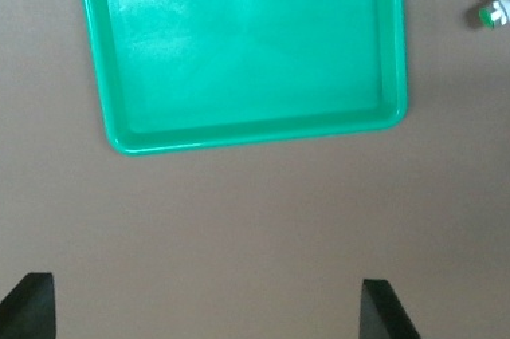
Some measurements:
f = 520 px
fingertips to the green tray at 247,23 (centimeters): 44.4
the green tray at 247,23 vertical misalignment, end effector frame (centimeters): 12.5 up
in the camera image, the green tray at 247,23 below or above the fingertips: above
